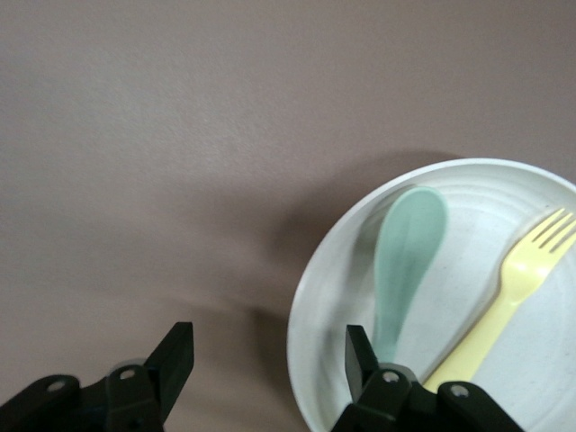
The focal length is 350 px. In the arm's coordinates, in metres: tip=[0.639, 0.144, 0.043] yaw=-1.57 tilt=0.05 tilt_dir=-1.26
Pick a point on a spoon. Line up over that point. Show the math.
Spoon: at (412, 229)
Going straight down, the gripper lands at: (270, 316)
Error right in the image ≈ 0.081 m
Error up in the image ≈ 0.053 m
Image right, in the arm's axes = (cos(yaw), sin(yaw)) = (cos(-1.57), sin(-1.57)) = (0.001, -1.000)
Image up, in the arm's axes = (-sin(yaw), cos(yaw)) = (1.000, 0.001)
Move = error right * image right + error up * image up = 0.081 * (0.001, -1.000) + 0.053 * (1.000, 0.001) = (0.053, -0.081) m
Target = tip + move = (0.639, 0.144) + (0.053, -0.081) = (0.692, 0.063) m
Length of the move = sqrt(0.053^2 + (-0.081)^2) = 0.097 m
Lined up already (within 0.02 m)? 0.097 >= 0.02, so no
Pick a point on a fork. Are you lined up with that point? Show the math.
Fork: at (528, 263)
Going straight down, the gripper lands at: (270, 316)
Error right in the image ≈ 0.153 m
Error up in the image ≈ 0.030 m
Image right, in the arm's axes = (cos(yaw), sin(yaw)) = (cos(-1.57), sin(-1.57)) = (0.001, -1.000)
Image up, in the arm's axes = (-sin(yaw), cos(yaw)) = (1.000, 0.001)
Move = error right * image right + error up * image up = 0.153 * (0.001, -1.000) + 0.030 * (1.000, 0.001) = (0.030, -0.153) m
Target = tip + move = (0.639, 0.144) + (0.030, -0.153) = (0.669, -0.009) m
Length of the move = sqrt(0.030^2 + (-0.153)^2) = 0.156 m
Lined up (within 0.02 m)? 0.156 >= 0.02, so no
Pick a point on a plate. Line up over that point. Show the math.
Plate: at (497, 197)
Going straight down, the gripper lands at: (270, 316)
Error right in the image ≈ 0.136 m
Error up in the image ≈ 0.070 m
Image right, in the arm's axes = (cos(yaw), sin(yaw)) = (cos(-1.57), sin(-1.57)) = (0.001, -1.000)
Image up, in the arm's axes = (-sin(yaw), cos(yaw)) = (1.000, 0.001)
Move = error right * image right + error up * image up = 0.136 * (0.001, -1.000) + 0.070 * (1.000, 0.001) = (0.070, -0.136) m
Target = tip + move = (0.639, 0.144) + (0.070, -0.136) = (0.709, 0.008) m
Length of the move = sqrt(0.070^2 + (-0.136)^2) = 0.153 m
Lined up already (within 0.02 m)? 0.153 >= 0.02, so no
